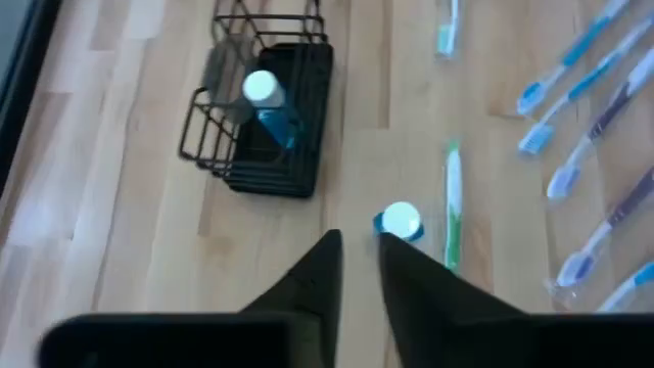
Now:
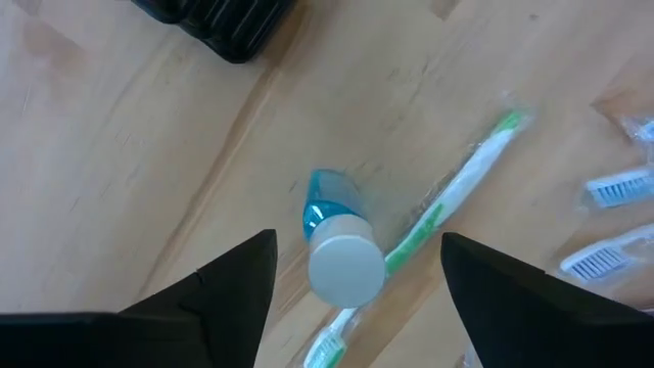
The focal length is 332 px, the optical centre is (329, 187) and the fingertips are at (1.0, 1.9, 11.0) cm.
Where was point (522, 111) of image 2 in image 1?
[455, 138]
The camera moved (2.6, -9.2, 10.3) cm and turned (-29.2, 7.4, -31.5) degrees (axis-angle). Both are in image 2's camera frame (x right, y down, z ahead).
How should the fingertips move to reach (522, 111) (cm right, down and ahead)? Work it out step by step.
Match in image 1: (455, 138)
Lens distortion: small
Without the rotation = (455, 138) rotated by (29.2, -7.4, 31.5) degrees = (483, 30)
Shift in y = 30 − 111 = -81 px
Pixels from centre = 30 − 187 = -157 px
Depth = (focal length × move down − pixels from centre × move ahead) / shift = (332 × (-9.2) − (-157) × 10.3) / (-81) = (-3054.4 − (-1617.1)) / (-81) = -1437.3 / (-81) = 17.7 cm
Right of the camera = (x − centre x) × depth / focal length = (522 − 329) × 17.7 / 332 = 10.3 cm
Down from the camera = (y − centre y) × depth / focal length = (111 − 187) × 17.7 / 332 = -4.1 cm
Offset = (right, down, depth) − fingertips = (10.3, -4.1, 17.7) − (1.0, 1.9, 11.0) = (9.3, -6.0, 6.7) cm
If I closed now, would that point be between the fingertips? no
